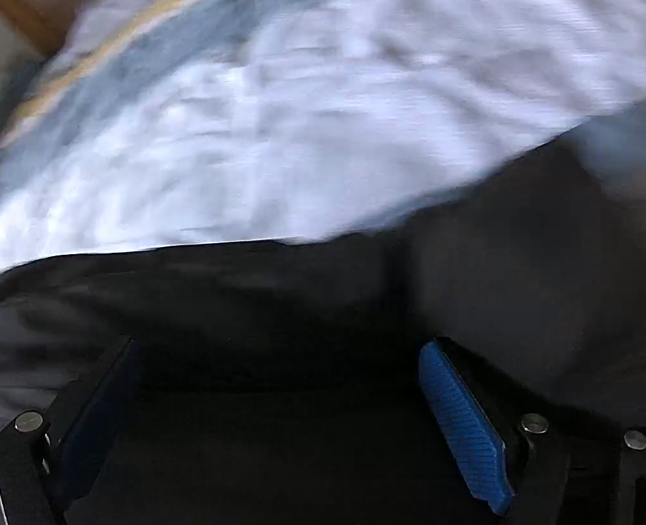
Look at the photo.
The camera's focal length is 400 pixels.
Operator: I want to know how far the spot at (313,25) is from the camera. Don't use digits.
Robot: Thirty-four centimetres
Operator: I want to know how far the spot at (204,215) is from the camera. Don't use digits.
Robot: Twenty-seven centimetres
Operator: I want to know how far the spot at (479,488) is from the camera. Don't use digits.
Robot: Seven centimetres
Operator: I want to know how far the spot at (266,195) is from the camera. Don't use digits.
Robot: Twenty-five centimetres
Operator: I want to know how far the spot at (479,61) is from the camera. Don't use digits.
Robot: Twenty-two centimetres
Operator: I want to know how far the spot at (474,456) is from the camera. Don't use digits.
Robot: Eight centimetres
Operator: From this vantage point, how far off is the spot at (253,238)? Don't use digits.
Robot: Twenty-four centimetres
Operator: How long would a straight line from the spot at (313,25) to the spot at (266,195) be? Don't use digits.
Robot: Twenty-one centimetres
